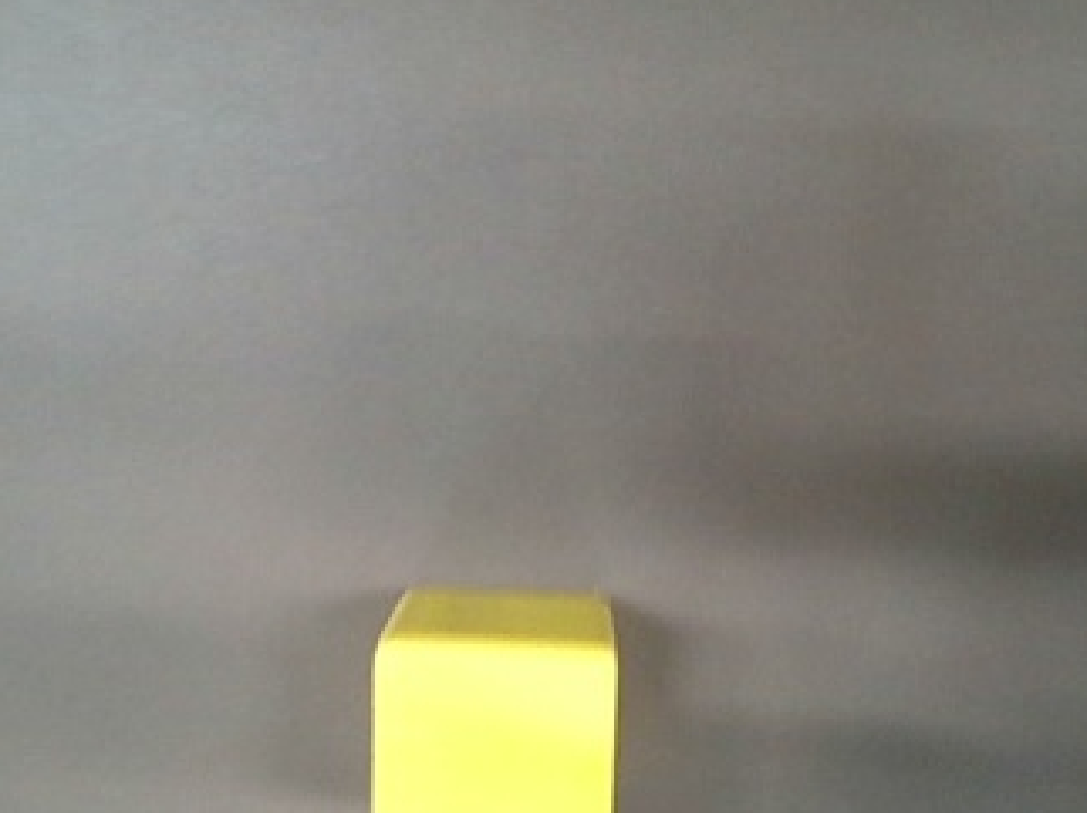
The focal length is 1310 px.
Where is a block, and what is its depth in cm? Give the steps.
Pixel: (494, 683)
Opposite edges: (372, 731), (611, 739)
Span in the image = √((611 - 372)² + (739 - 731)²) = 239 px
Actual span ≈ 4.9 cm
Distance = focal length × actual span / span in the image = 1310 × 4.9 / 239 = 26.9 cm
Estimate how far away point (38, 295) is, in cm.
31.4
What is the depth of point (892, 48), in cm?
29.7
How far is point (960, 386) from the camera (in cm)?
30.4
